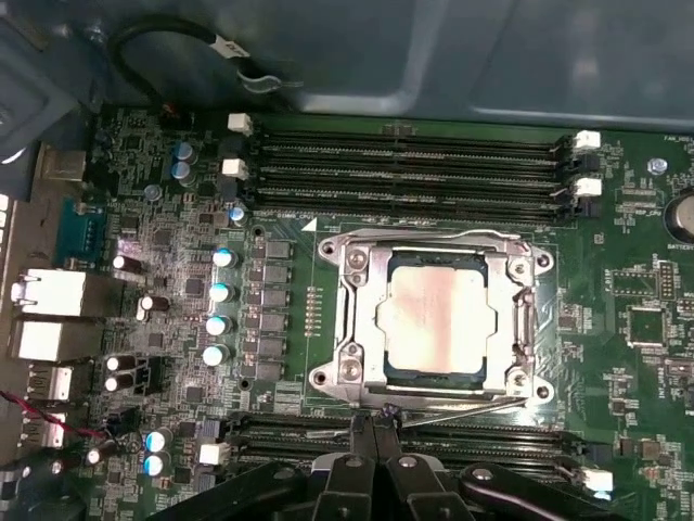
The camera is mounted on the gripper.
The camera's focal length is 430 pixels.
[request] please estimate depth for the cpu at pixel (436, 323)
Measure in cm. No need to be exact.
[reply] Somewhere near 18 centimeters.
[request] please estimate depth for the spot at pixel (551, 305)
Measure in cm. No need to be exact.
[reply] Somewhere near 19 centimeters.
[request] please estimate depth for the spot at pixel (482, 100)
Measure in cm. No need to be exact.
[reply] Somewhere near 18 centimeters.
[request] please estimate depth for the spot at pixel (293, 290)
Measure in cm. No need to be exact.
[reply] Somewhere near 19 centimeters.
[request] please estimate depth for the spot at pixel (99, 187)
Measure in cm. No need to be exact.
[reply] Somewhere near 18 centimeters.
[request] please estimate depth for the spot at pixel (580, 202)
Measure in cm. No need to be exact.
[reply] Somewhere near 18 centimeters.
